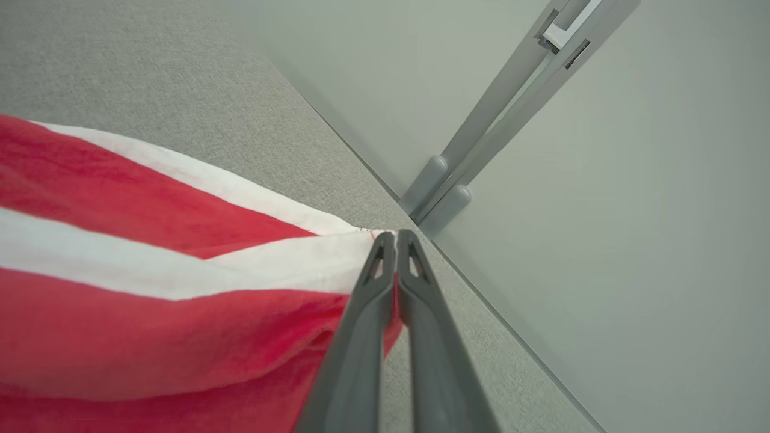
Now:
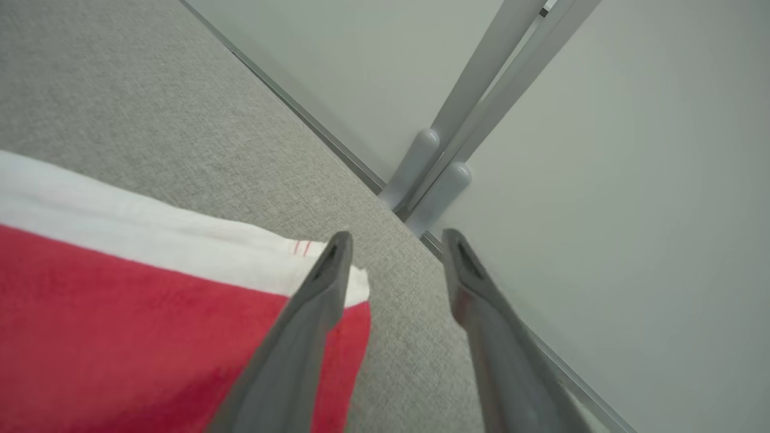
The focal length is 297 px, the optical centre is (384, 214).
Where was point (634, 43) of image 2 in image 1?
[604, 108]
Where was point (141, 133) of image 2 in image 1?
[264, 151]
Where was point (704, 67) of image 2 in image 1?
[655, 130]
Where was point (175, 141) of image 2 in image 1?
[283, 157]
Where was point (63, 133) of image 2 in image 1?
[223, 148]
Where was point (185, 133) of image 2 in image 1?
[288, 152]
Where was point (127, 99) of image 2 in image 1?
[253, 127]
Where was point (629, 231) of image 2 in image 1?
[599, 252]
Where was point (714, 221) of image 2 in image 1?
[664, 248]
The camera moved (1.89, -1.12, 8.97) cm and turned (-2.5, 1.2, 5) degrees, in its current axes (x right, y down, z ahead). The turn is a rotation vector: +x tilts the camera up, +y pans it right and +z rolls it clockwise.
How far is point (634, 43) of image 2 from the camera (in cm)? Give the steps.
In image 1: (604, 108)
Lens distortion: too large to triangulate
Estimated depth ≈ 24.8 cm
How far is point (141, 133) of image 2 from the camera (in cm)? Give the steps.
In image 1: (264, 151)
Lens distortion: small
Corrected for the turn = (264, 151) rotated by (2.5, -1.2, -5) degrees = (250, 148)
Disparity in x = 250 − 141 = 109 px
Pixels from centre = 250 − 384 = -134 px
Depth = (focal length × move right − pixels from centre × move ahead) / disparity = (297 × 1.89 − (-134) × 8.97) / 109 = (561.33 − (-1201.98)) / 109 = 1763.31 / 109 = 16.2 cm
